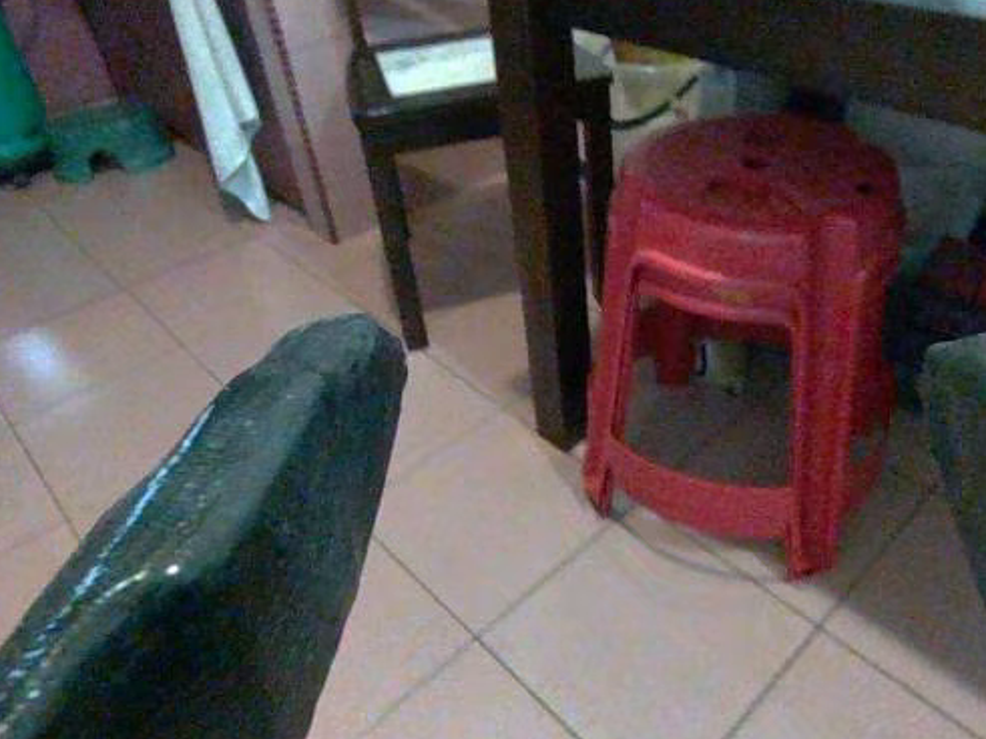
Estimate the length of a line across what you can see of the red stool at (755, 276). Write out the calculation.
Real size ≈ 46.7 cm
Opposite edges: (725, 534), (774, 118)
Size in the image = √((774 − 725)² + (534 − 118)²) = 419 px
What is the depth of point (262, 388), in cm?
7.7
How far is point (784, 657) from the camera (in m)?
0.874
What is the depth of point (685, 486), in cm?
89.0
